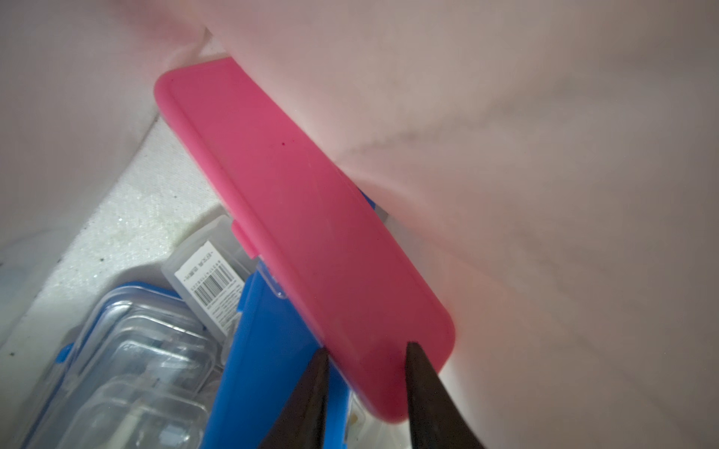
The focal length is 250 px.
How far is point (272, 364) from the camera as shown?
0.306 ft

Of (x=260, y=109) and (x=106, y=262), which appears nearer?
(x=260, y=109)

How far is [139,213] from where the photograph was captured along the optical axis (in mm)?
150

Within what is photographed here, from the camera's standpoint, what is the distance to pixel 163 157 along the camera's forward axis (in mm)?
147

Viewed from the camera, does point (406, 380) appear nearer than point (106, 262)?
Yes

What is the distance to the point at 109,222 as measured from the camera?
0.482ft

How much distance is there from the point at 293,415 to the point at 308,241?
0.174ft

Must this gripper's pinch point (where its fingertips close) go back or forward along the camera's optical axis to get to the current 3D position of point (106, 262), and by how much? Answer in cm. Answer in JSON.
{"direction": "forward", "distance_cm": 5.7}

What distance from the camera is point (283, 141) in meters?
0.11

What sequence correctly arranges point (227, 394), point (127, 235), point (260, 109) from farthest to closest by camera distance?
point (127, 235)
point (260, 109)
point (227, 394)

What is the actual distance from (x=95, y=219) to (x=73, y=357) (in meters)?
0.09

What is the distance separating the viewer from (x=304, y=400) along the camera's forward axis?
70mm

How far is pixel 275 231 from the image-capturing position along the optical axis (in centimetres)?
9.6

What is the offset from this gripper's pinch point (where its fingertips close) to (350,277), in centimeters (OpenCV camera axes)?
(-0.4, -3.0, 0.6)

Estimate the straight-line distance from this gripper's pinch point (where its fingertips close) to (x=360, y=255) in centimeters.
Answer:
3.9

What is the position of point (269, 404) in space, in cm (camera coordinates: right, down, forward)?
(-3.2, 6.0, 8.9)

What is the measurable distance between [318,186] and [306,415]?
75 millimetres

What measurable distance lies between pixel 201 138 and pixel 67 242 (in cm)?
12.0

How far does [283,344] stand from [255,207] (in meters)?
0.05

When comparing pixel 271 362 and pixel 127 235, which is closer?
pixel 271 362

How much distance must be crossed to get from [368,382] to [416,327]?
0.03m

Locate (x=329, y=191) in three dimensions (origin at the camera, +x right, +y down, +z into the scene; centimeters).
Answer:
(-1.3, -1.3, 11.0)

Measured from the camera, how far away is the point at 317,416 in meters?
0.07

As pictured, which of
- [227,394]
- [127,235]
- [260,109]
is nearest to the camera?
[227,394]

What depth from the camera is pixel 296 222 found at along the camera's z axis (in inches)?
3.96

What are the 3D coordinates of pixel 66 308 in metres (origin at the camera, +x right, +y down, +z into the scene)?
(-0.176, 0.048, 0.151)
